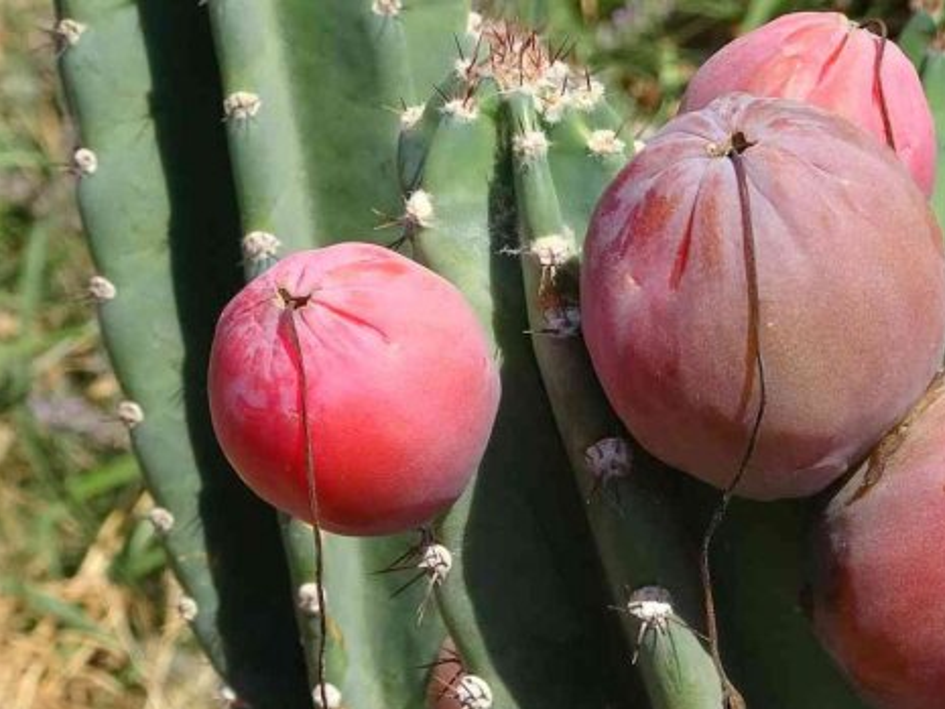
From the lens, the pink fruit located at <801, 297> is about 43.3 centimetres away.
Pixel <667, 403> appears at a camera distance of 44.2 centimetres.
The photo places pixel <580, 590> at a depth of 50.3 centimetres.
The camera sees pixel <883, 287> at a depth of 43.9 centimetres.
